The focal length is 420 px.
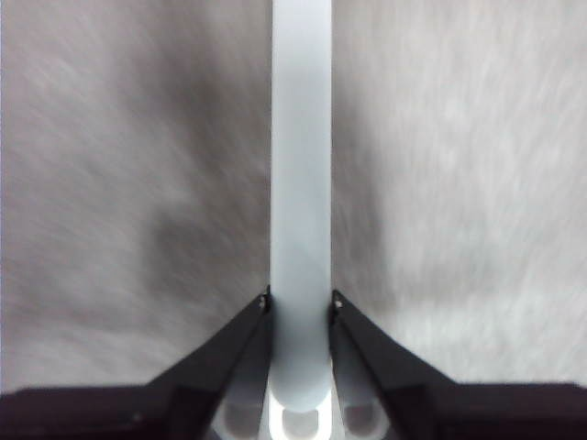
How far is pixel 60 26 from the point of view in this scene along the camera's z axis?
0.167 meters

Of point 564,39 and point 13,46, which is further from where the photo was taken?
point 564,39

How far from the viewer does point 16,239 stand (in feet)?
0.494

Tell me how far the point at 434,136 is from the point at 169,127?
0.371 ft

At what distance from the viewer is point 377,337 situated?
0.097 meters

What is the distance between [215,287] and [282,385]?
52mm

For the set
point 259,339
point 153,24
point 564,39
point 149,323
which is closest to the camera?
point 259,339

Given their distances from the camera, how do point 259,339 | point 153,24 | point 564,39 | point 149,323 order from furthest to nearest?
point 564,39 > point 153,24 > point 149,323 > point 259,339

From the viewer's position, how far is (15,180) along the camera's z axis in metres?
0.154

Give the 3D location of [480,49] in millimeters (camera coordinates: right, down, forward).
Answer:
(84, -81, 197)

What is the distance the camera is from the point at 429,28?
0.195 meters

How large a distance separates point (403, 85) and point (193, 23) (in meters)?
0.094

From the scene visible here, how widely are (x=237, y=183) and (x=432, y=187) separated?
84 millimetres

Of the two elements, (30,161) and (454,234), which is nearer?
(30,161)

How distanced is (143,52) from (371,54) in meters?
0.097

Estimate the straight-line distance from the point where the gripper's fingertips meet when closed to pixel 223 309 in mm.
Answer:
39

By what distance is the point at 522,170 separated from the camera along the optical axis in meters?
0.189

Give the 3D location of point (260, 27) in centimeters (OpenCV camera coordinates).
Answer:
(-1.7, -8.3, 18.1)

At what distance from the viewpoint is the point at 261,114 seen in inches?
6.84

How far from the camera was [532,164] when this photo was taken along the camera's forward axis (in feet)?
0.625

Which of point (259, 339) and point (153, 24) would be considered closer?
point (259, 339)

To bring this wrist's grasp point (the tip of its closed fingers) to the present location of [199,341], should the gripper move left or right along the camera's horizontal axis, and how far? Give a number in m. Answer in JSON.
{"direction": "left", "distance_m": 0.037}

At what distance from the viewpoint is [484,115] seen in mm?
191

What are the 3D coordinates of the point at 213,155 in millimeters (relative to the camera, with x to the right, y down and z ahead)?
(-35, -26, 167)

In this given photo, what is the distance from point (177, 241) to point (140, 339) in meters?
0.038

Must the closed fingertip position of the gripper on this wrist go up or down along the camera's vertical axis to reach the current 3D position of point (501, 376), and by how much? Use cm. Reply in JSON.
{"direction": "down", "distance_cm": 3.7}

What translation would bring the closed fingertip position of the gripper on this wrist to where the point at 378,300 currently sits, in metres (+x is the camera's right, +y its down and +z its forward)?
(0.031, 0.005, 0.035)
